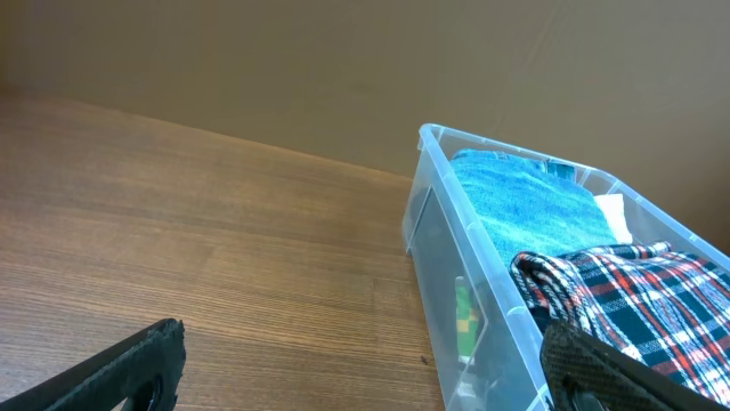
**Question:** Along the viewing direction, how far away is pixel <592, 200>? I need it in centimeters.
**Answer:** 40.5 centimetres

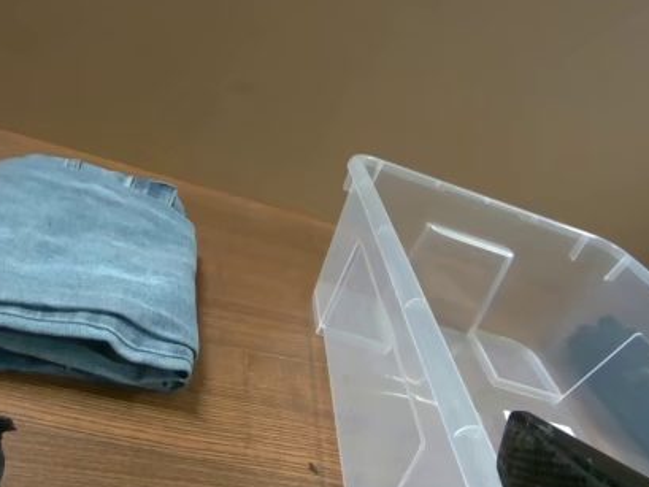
**Question:** Along the viewing direction, how far away is pixel <611, 441>? I need it in centimeters.
**Answer:** 43.0 centimetres

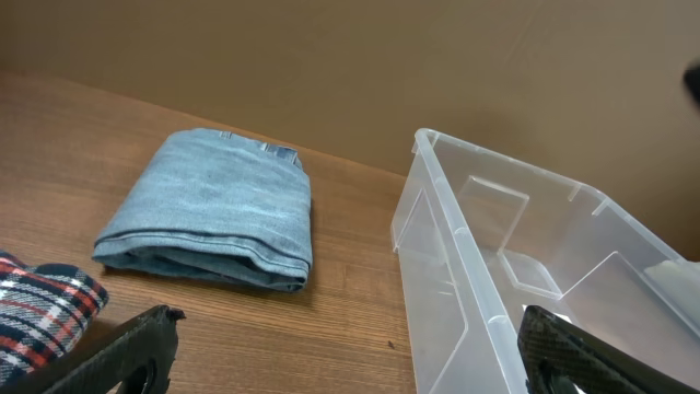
**Question:** Along the viewing direction, how far away is pixel <60, 363>? I need it in centimeters.
**Answer:** 6.3 centimetres

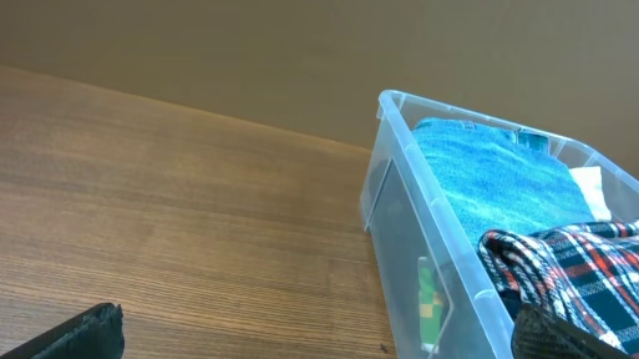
**Question:** Along the viewing direction, how far away is pixel <85, 9>? I need it in centimeters.
**Answer:** 51.4 centimetres

